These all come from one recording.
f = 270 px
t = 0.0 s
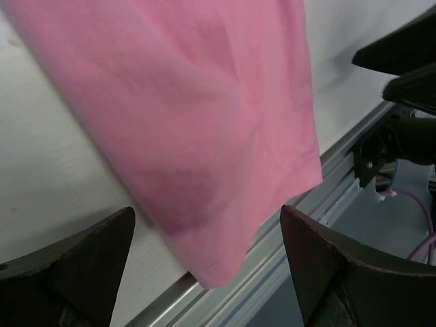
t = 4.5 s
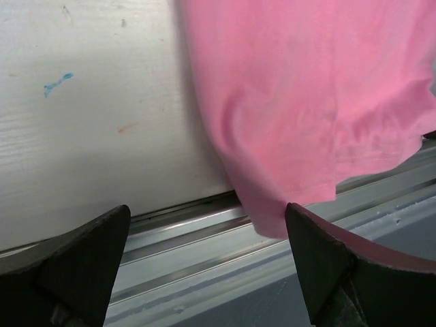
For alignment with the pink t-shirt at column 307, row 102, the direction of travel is right.
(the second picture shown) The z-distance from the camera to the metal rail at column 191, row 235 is 18.5 centimetres.
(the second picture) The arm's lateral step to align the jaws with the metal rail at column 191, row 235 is 1.4 centimetres left.
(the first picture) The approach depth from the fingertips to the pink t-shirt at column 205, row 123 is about 6.0 centimetres.
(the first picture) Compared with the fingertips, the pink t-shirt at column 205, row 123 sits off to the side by 0.3 centimetres left.
